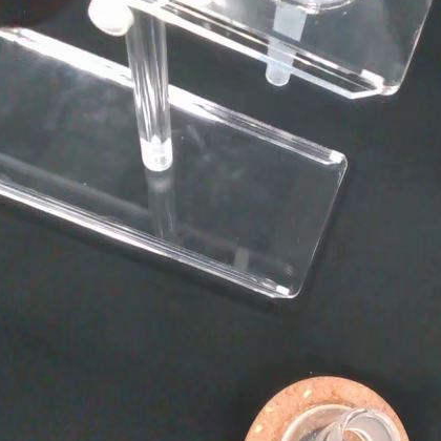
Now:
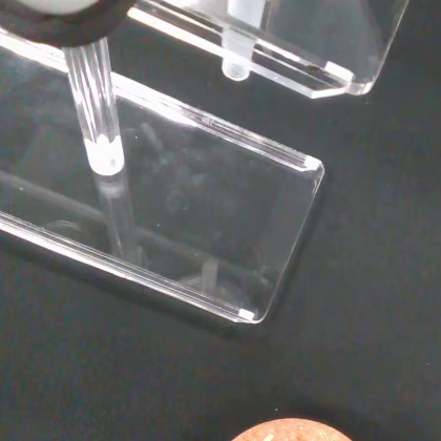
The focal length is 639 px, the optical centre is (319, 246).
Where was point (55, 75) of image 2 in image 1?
[109, 84]
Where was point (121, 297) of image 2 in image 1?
[173, 276]
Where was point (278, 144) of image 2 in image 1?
[306, 141]
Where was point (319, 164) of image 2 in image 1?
[343, 157]
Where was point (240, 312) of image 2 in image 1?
[277, 288]
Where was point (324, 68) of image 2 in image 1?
[361, 75]
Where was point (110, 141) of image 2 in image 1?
[162, 140]
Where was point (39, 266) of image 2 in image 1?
[102, 250]
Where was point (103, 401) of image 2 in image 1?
[162, 365]
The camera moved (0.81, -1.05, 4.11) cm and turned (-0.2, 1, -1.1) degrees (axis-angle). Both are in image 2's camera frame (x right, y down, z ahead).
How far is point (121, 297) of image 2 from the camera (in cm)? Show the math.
Match in image 1: (173, 276)
Lens distortion: small
Without the rotation = (173, 276) rotated by (0.2, -1, 1.1) degrees = (161, 271)
Disparity in x = 161 - 121 = 40 px
Pixels from centre = 161 - 319 = -158 px
Depth = (focal length * move right - pixels from centre * move ahead) / disparity = (639 * 0.81 - (-158) * 4.11) / 40 = (517.59 - (-649.38)) / 40 = 1166.97 / 40 = 29.2 cm
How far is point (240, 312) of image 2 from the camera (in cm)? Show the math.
Match in image 1: (277, 288)
Lens distortion: small
Without the rotation = (277, 288) rotated by (0.2, -1, 1.1) degrees = (265, 285)
Disparity in y = 285 - 312 = -27 px
Pixels from centre = 285 - 246 = 39 px
Depth = (focal length * move down - pixels from centre * move ahead) / disparity = (639 * (-1.05) - 39 * 4.11) / (-27) = (-670.95 - 160.29) / (-27) = -831.24 / (-27) = 30.8 cm
